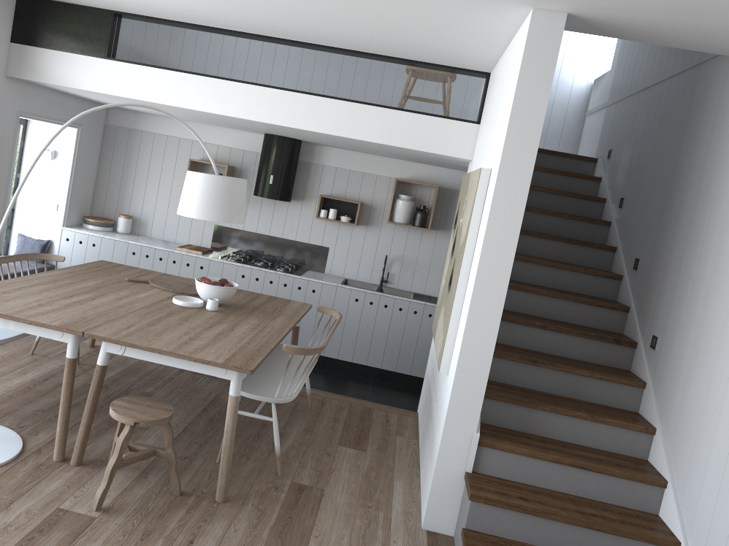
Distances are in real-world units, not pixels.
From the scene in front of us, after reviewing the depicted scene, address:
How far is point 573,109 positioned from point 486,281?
4119 mm

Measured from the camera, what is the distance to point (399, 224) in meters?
6.85

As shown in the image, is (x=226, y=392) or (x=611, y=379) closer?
(x=611, y=379)

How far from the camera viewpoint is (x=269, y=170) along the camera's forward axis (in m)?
6.75

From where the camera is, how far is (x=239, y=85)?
17.0 ft

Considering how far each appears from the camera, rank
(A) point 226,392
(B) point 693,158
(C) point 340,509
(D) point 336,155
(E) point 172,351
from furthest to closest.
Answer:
(D) point 336,155 → (A) point 226,392 → (B) point 693,158 → (C) point 340,509 → (E) point 172,351

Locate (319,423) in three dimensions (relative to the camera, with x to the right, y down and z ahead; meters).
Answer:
(-0.33, 1.12, 4.87)

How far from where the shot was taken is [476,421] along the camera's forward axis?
3569mm

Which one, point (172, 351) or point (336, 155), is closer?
point (172, 351)

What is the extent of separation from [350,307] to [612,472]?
354 cm

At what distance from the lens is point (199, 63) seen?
5.27 meters

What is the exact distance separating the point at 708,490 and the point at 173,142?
6073 millimetres

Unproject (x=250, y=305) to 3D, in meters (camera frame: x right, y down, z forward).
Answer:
(-0.86, 0.24, 4.85)

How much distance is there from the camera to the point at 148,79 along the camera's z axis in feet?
17.2

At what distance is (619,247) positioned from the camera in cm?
499

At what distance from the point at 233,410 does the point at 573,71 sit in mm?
5278

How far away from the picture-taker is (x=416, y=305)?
665 centimetres

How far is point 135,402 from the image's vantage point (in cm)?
338

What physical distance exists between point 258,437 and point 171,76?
3.01m

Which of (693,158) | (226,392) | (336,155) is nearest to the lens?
(693,158)

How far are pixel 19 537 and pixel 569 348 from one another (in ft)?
10.8

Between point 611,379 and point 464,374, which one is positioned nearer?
point 464,374

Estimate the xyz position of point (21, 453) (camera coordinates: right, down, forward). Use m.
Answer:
(-1.88, 0.99, 3.51)
